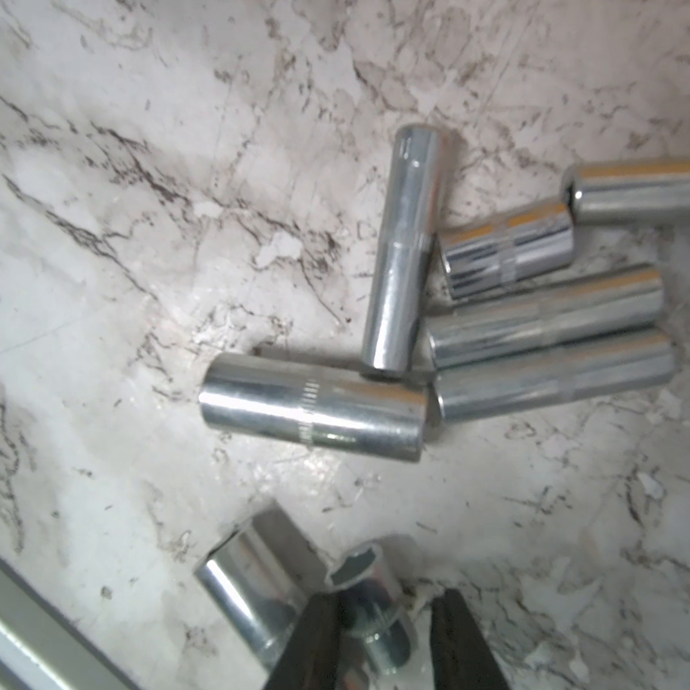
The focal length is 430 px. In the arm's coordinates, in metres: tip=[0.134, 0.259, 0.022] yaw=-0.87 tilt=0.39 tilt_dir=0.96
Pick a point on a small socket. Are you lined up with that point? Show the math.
Small socket: at (377, 602)
Spot straight below the gripper: (392, 619)
Offset right in the image: about -0.003 m
Offset up in the image: about 0.004 m
Image right, in the arm's axes = (cos(yaw), sin(yaw)) = (cos(-0.87), sin(-0.87)) = (0.645, -0.764)
Image up, in the arm's axes = (-sin(yaw), cos(yaw)) = (0.764, 0.645)
Move = offset right * image right + offset up * image up = -0.003 * (0.645, -0.764) + 0.004 * (0.764, 0.645) = (0.001, 0.005) m
New position = tip + move = (0.134, 0.259) + (0.001, 0.005) = (0.135, 0.264) m
Distance to move = sqrt(0.001^2 + 0.005^2) = 0.005 m
Lined up (within 0.02 m)? 0.005 < 0.02, so yes
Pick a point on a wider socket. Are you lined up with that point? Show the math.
Wider socket: at (245, 587)
Spot straight below the gripper: (392, 619)
Offset right in the image: about -0.035 m
Offset up in the image: about 0.003 m
Image right, in the arm's axes = (cos(yaw), sin(yaw)) = (cos(-0.87), sin(-0.87)) = (0.645, -0.764)
Image up, in the arm's axes = (-sin(yaw), cos(yaw)) = (0.764, 0.645)
Move = offset right * image right + offset up * image up = -0.035 * (0.645, -0.764) + 0.003 * (0.764, 0.645) = (-0.020, 0.029) m
New position = tip + move = (0.134, 0.259) + (-0.020, 0.029) = (0.114, 0.288) m
Distance to move = sqrt((-0.020)^2 + 0.029^2) = 0.035 m
Lined up (within 0.02 m)? 0.035 >= 0.02, so no
